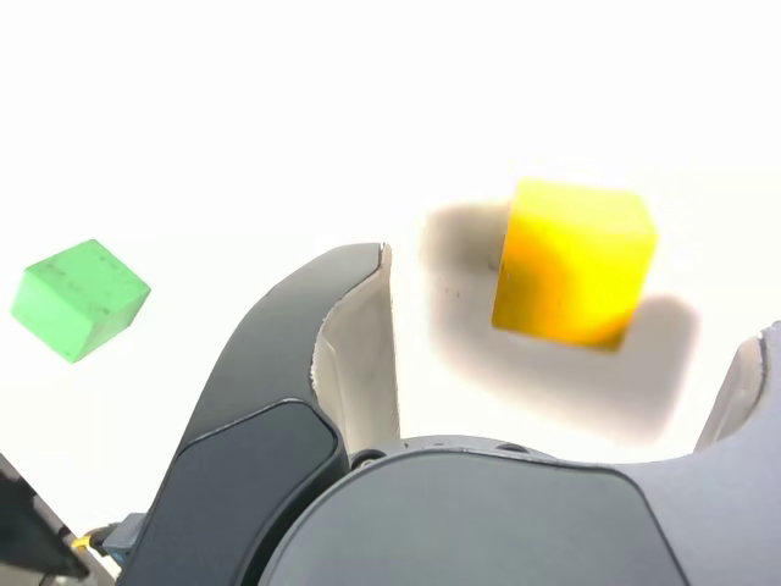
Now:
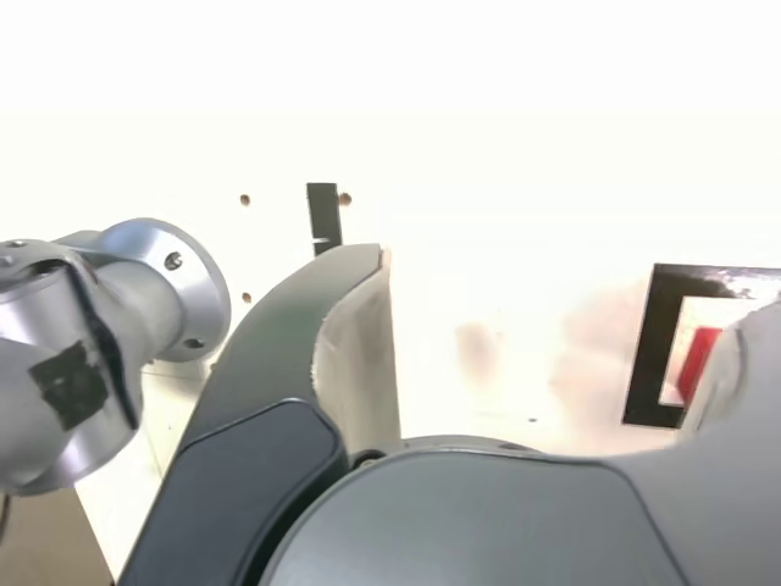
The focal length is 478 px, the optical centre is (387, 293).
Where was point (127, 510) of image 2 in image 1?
out of view
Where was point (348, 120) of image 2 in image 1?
hidden
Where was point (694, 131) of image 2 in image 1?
[575, 390]
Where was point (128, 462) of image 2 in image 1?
out of view
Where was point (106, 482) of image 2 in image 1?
out of view
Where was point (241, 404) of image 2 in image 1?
on the gripper
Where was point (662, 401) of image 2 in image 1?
out of view
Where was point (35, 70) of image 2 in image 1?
[52, 420]
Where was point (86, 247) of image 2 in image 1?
[127, 542]
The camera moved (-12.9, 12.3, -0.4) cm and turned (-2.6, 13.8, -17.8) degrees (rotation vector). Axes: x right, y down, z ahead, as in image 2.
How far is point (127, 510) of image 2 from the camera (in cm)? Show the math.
In image 1: out of view, so can't triangulate
Depth by eye ≈ 46.1 cm
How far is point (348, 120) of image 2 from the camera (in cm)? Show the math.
In image 1: hidden, so can't triangulate
Depth by eye ≈ 25.7 cm
